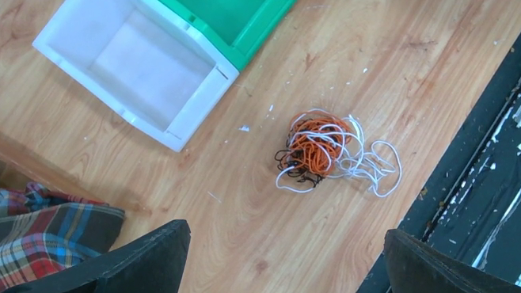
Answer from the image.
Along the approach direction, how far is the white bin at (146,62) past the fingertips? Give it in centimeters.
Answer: 31.6
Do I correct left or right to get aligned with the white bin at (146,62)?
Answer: left
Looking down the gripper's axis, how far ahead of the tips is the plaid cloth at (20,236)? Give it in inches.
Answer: 3.1
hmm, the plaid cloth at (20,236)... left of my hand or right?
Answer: left
